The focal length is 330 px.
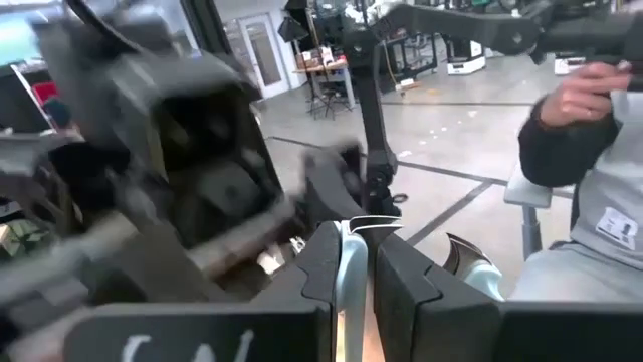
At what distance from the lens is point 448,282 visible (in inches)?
2.61

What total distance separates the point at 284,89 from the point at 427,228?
4.490 m

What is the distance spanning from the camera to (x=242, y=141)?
164 mm

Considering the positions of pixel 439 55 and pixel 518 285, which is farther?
pixel 439 55

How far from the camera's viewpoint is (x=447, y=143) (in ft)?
10.755

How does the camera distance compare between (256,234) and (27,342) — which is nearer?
(27,342)

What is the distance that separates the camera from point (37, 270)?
0.109m

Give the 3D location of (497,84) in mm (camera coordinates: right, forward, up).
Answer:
(2516, 4681, 1436)

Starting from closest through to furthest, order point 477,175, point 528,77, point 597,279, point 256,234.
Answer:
point 256,234, point 597,279, point 477,175, point 528,77

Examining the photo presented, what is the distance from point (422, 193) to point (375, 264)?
8.347 feet

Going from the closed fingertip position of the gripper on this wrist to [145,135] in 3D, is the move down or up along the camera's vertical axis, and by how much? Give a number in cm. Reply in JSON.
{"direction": "up", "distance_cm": 3.9}

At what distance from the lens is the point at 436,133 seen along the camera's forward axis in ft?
11.851

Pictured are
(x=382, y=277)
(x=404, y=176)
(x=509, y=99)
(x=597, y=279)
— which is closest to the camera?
(x=382, y=277)

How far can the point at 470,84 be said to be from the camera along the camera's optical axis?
16.593 ft

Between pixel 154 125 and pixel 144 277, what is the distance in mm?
60

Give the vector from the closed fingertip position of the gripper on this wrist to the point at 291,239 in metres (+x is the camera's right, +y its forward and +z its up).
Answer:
(-0.027, 0.062, -0.010)

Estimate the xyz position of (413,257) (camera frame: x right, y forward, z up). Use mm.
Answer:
(22, 78, -18)

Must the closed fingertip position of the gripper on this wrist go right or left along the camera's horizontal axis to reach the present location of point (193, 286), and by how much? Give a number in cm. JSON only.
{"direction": "left", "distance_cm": 5.6}

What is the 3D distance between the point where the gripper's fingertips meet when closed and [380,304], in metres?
0.026

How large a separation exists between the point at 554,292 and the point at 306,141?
12.092 feet

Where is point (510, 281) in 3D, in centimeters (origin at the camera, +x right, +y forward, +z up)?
(90.2, 155.9, -46.8)

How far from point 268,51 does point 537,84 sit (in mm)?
4108

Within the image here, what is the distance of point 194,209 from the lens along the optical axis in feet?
0.478

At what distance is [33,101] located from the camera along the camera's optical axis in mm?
3235

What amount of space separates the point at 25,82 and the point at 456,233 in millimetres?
4152

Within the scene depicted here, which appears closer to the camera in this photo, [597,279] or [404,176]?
[597,279]

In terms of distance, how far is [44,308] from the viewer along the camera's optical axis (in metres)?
0.109
